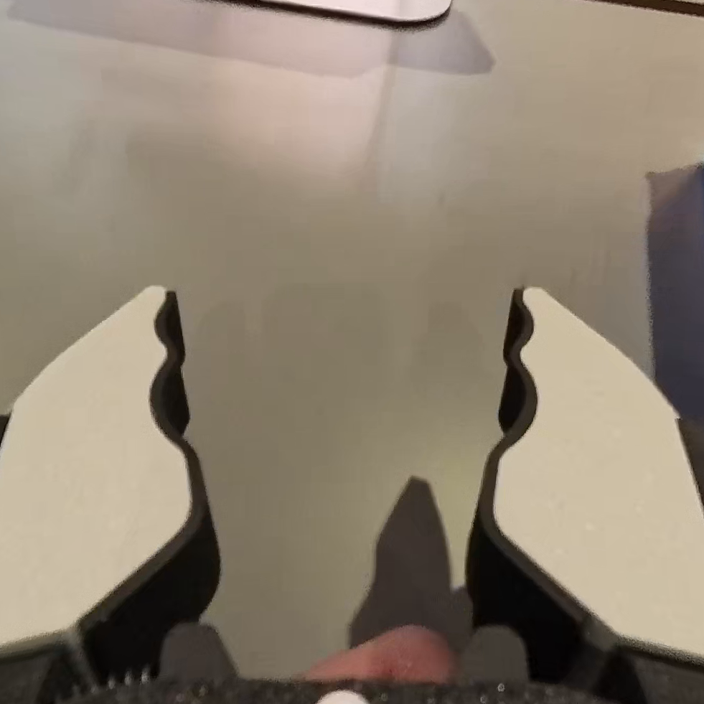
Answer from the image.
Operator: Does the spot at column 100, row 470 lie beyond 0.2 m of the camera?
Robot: no
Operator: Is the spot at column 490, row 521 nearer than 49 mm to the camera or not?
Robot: no
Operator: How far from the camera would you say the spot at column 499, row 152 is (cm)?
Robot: 28.1 cm
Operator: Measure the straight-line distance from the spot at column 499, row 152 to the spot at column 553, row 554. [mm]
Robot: 249 mm
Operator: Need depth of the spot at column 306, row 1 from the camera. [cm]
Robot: 34.9 cm
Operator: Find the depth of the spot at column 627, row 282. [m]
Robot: 0.236 m
